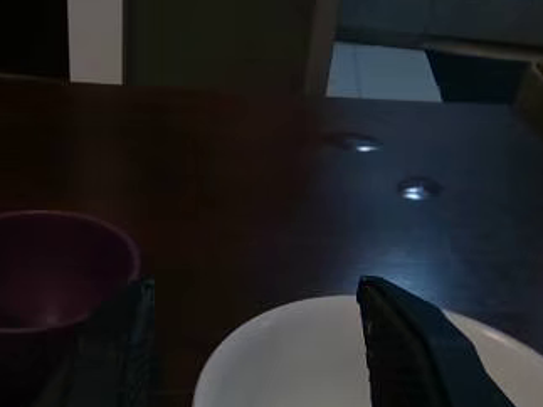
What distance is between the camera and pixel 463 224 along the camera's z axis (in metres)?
0.515

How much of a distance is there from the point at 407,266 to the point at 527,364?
158 millimetres

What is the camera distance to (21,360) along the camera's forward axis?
255 mm

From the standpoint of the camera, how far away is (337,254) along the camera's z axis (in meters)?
0.457

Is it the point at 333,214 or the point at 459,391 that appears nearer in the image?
the point at 459,391

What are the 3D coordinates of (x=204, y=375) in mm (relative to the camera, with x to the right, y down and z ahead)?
(-26, 66, 263)

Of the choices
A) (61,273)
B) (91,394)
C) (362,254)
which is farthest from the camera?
(362,254)

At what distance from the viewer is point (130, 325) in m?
0.086

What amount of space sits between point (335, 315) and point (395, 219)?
0.683 feet

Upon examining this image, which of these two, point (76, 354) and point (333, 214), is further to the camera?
point (333, 214)

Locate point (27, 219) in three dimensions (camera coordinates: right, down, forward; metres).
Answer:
(-0.121, 0.008, 0.330)

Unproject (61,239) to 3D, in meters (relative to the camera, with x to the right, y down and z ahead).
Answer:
(-0.105, 0.018, 0.333)

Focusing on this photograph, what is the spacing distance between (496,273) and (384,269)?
0.073 m

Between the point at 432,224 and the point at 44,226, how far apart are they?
0.288m

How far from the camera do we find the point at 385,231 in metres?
0.492

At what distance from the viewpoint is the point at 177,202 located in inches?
19.55

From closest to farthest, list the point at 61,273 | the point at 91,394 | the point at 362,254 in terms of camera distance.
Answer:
the point at 91,394 → the point at 61,273 → the point at 362,254

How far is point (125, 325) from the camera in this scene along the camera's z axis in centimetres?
8.6

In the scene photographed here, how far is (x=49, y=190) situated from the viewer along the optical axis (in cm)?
49.2

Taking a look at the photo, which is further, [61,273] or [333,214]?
[333,214]

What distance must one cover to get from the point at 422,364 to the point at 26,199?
0.439m

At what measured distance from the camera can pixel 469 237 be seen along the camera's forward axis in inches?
19.58

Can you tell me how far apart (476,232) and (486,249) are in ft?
0.070
